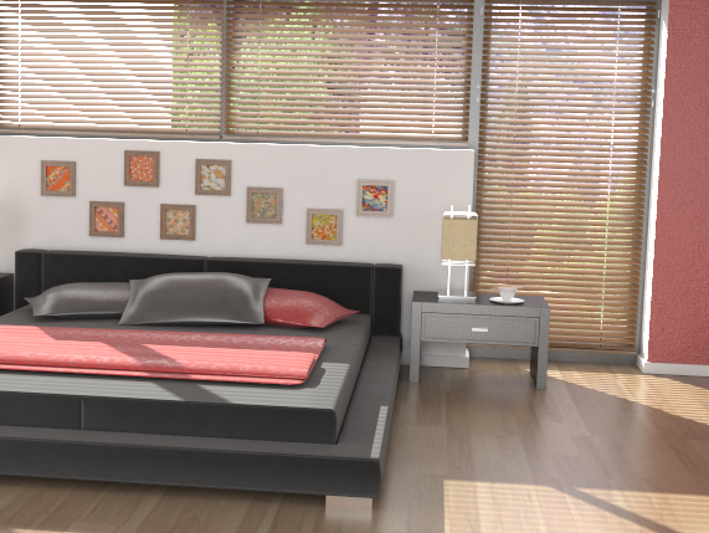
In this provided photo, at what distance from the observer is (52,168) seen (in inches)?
243

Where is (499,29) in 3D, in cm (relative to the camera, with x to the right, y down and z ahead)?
(82, -134, 625)

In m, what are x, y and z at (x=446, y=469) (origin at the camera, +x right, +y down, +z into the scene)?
(0.35, 0.78, 4.27)

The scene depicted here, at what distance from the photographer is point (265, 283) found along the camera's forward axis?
565cm

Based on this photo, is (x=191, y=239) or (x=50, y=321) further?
(x=191, y=239)

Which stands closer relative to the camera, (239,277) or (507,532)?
(507,532)

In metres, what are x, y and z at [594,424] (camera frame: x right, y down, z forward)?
(1.08, 0.71, 5.03)

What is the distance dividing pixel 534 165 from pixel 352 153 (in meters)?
1.05

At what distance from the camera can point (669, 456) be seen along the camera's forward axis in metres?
4.56

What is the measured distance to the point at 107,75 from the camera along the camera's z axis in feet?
20.9

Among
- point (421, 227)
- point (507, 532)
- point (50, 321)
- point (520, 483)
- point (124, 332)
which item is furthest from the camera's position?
point (421, 227)

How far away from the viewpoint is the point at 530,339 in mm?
5663

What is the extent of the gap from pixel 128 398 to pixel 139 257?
7.17 ft

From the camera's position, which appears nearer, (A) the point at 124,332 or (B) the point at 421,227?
(A) the point at 124,332

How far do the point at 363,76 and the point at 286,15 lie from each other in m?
0.56

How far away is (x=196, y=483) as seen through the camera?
3.78m

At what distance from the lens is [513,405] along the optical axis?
17.5 feet

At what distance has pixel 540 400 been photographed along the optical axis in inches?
214

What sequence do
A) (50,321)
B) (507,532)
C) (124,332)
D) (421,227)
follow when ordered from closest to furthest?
(507,532) → (124,332) → (50,321) → (421,227)

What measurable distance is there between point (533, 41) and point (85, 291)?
2.81 metres

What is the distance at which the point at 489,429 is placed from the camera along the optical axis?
487 cm

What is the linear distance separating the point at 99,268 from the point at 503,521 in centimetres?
312

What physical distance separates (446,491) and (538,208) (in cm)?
266
